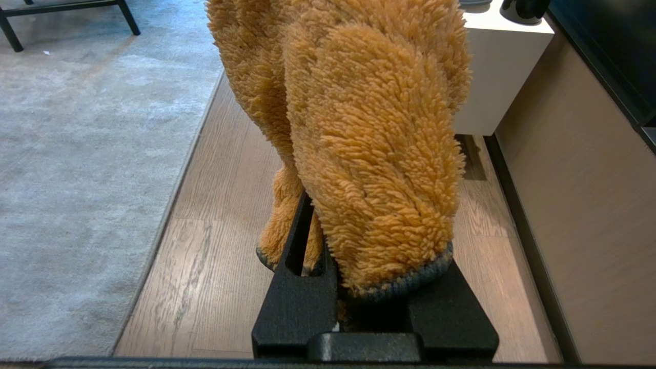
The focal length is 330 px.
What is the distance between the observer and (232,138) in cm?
101.6

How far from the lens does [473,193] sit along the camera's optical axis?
37.13 inches

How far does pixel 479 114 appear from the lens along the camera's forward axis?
873 mm

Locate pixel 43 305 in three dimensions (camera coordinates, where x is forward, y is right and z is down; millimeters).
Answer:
(684, -597, 263)

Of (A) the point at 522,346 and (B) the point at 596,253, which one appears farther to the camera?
(A) the point at 522,346

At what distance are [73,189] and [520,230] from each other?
117.8 cm

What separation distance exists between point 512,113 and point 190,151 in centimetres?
92.4

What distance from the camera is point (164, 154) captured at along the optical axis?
0.956m

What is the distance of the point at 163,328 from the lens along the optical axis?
68.0cm

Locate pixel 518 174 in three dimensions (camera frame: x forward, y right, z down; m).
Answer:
(0.871, 0.504, -0.016)

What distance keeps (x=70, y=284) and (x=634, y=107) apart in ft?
3.802

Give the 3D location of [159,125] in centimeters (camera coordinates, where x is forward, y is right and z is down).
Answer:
(102.1, -52.3, -16.9)

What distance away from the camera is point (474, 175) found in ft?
3.236

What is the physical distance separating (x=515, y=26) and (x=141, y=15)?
1443mm

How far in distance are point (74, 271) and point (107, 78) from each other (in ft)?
2.373

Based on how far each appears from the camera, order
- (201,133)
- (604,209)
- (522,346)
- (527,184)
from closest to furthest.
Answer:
(604,209) < (522,346) < (527,184) < (201,133)

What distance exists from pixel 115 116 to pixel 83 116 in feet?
0.319

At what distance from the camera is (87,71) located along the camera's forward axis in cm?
116.2

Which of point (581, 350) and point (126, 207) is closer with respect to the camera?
point (581, 350)

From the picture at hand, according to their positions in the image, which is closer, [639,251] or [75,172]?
[639,251]

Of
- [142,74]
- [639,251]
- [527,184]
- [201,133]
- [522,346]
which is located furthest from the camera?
[142,74]

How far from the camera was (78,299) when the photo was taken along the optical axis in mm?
693

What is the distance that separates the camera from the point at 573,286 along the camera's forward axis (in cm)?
67.1
